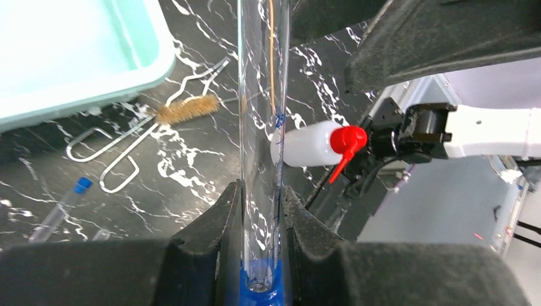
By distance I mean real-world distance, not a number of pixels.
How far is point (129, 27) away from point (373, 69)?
0.988 ft

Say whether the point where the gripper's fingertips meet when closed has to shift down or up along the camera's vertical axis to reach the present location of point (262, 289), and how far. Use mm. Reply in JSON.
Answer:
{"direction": "down", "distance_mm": 56}

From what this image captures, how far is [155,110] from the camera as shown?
360mm

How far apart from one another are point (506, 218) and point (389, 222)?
461 millimetres

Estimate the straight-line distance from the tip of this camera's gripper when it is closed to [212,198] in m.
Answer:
0.252

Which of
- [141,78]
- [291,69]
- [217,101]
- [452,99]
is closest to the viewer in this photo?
[141,78]

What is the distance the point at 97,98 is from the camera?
21.0cm

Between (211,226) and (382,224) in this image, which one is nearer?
(211,226)

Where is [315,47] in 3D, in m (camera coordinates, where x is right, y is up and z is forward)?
(0.088, 0.191, 0.486)

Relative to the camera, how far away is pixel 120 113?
1.123 feet

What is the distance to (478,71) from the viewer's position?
60.2 cm

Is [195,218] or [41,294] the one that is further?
[195,218]

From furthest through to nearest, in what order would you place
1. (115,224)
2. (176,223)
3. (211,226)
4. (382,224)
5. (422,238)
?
(422,238)
(382,224)
(176,223)
(115,224)
(211,226)

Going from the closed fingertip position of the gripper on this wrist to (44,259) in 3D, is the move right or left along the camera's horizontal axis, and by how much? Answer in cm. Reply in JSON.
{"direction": "left", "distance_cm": 2.3}

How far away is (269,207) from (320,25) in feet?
0.313

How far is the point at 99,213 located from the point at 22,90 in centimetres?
15.9

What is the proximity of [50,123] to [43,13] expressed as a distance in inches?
4.95

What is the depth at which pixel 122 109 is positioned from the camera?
34.4 centimetres

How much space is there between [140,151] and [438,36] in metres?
0.341

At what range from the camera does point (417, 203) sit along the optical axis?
57.9 cm

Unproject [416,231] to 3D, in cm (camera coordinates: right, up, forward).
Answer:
(31.7, -15.9, 57.3)

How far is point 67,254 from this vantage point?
0.032 meters

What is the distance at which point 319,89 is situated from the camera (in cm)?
48.4

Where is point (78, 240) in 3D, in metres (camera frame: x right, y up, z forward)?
(-0.216, -0.097, 0.314)

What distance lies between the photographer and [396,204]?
1.807 ft

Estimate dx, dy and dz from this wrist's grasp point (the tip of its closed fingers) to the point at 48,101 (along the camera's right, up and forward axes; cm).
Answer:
(-15.1, 5.6, 4.2)

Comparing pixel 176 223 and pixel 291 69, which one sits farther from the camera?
pixel 291 69
